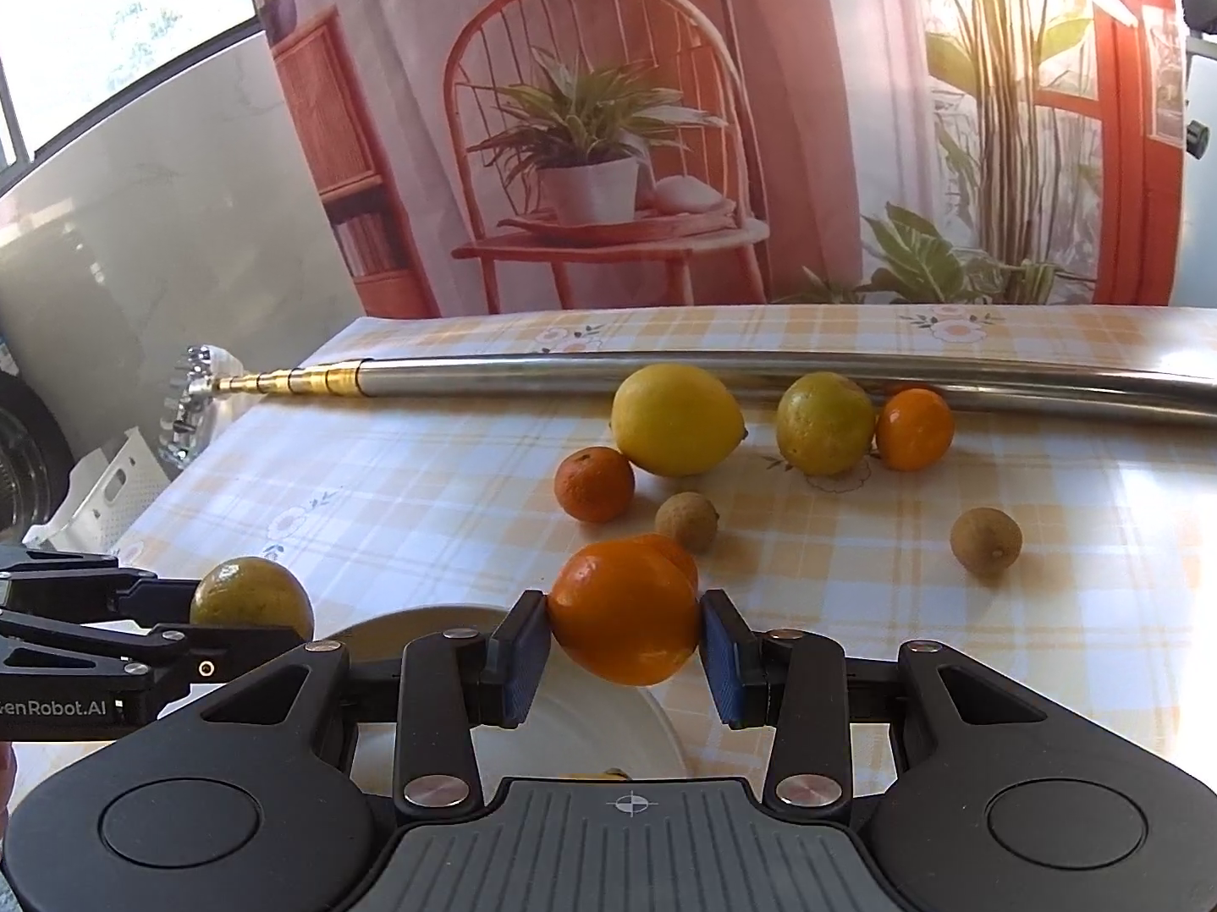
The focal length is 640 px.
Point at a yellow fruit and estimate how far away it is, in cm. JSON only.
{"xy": [674, 418], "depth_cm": 28.9}
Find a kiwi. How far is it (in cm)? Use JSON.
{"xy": [984, 536], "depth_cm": 21.5}
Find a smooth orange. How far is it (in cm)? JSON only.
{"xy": [914, 429], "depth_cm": 26.8}
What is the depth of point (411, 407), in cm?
44.2
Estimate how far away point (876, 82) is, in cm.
54.6
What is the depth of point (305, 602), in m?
0.20
